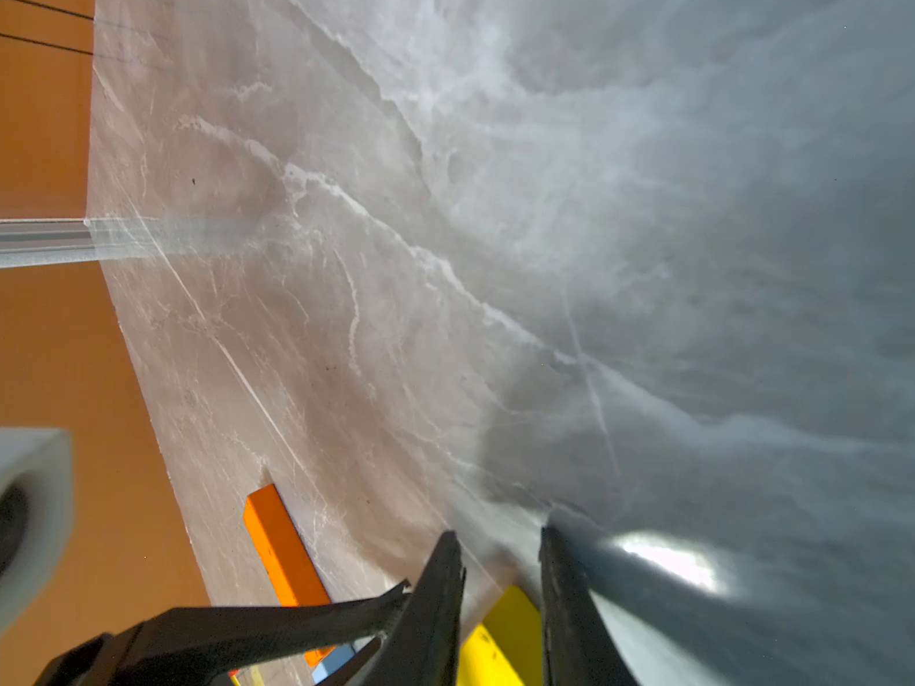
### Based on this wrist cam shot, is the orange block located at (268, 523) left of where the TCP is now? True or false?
True

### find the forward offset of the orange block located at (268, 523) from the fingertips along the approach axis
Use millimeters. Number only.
85

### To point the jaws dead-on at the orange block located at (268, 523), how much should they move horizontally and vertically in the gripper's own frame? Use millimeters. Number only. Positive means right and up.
-130, -97

